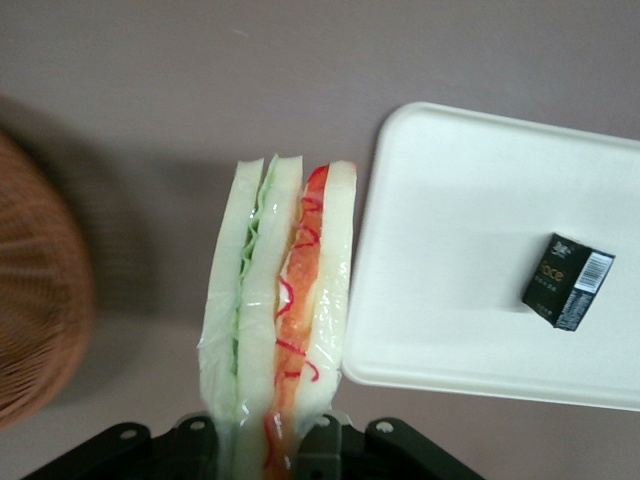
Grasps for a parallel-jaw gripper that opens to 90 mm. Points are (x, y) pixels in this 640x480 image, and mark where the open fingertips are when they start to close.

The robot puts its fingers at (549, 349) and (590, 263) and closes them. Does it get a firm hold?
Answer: No

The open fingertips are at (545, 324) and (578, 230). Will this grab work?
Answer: Yes

